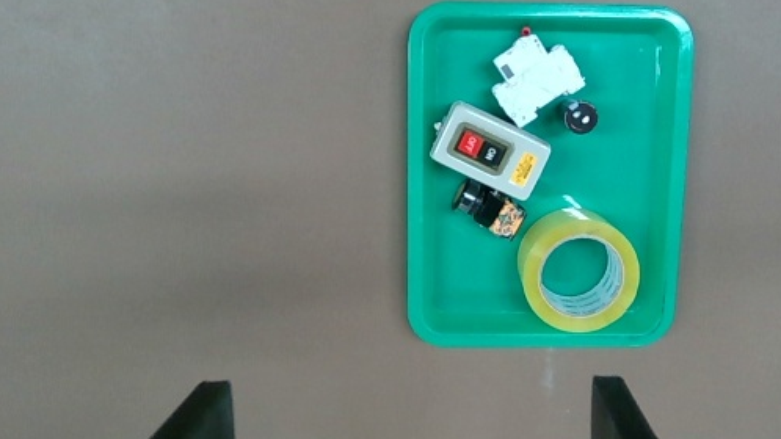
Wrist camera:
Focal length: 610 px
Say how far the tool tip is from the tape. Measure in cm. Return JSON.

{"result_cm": 45.0}

